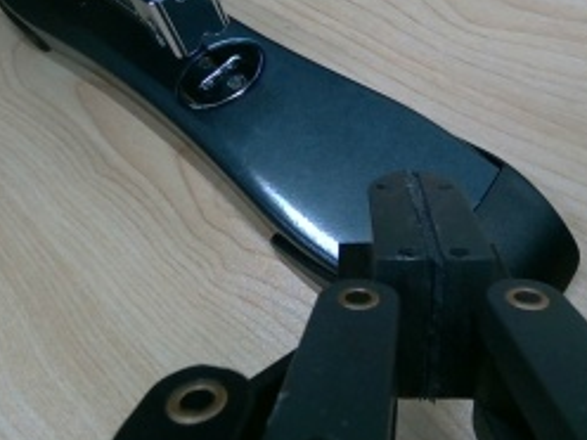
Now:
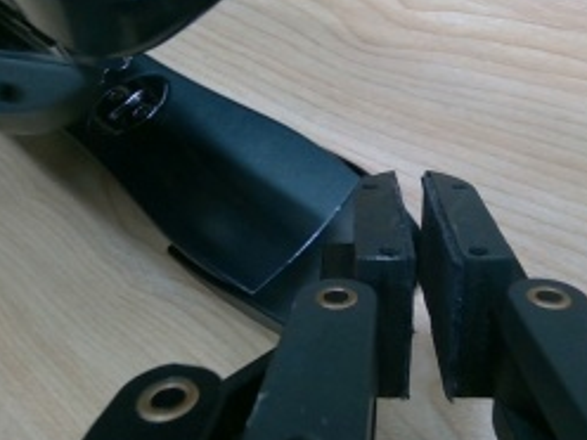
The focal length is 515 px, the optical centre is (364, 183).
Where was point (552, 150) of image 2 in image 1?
out of view
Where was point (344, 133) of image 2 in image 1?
[450, 125]
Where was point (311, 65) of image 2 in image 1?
[408, 44]
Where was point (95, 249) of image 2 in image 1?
[173, 239]
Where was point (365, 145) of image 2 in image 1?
[478, 140]
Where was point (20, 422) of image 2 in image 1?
[95, 430]
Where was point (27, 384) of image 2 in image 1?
[101, 387]
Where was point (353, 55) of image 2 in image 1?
[457, 36]
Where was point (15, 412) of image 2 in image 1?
[89, 418]
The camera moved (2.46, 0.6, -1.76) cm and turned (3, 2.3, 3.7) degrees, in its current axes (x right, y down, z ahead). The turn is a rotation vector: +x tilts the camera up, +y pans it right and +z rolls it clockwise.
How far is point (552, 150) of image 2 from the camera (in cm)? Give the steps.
Same point in image 1: out of view, so can't triangulate
Estimated depth ≈ 15.3 cm
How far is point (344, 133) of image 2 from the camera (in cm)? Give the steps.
Same point in image 1: (450, 125)
Lens distortion: small
Without the rotation = (450, 125) rotated by (-3, -2.3, -3.7) degrees = (426, 148)
Disparity in x = 426 − 344 = 82 px
Pixels from centre = 426 − 364 = 62 px
Depth = (focal length × move right − pixels from centre × move ahead) / disparity = (515 × 2.46 − 62 × (-1.76)) / 82 = (1266.9 − (-109.12)) / 82 = 1376.02 / 82 = 16.8 cm
